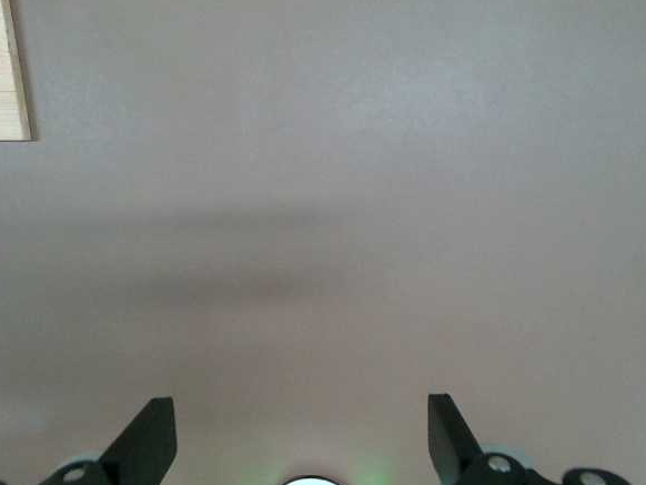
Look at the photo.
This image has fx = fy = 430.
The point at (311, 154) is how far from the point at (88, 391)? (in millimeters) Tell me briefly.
About 524 mm, straight-line.
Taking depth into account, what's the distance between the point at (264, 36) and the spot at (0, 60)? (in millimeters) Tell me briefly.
Around 352 mm.
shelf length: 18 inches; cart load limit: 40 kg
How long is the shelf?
18 inches
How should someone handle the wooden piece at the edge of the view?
Grip it gently by its edges and check for splinters first.
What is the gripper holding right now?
Nothing, its jaws are empty.
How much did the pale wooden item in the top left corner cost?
I can't tell its price from the photo.
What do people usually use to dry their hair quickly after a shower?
A hair dryer
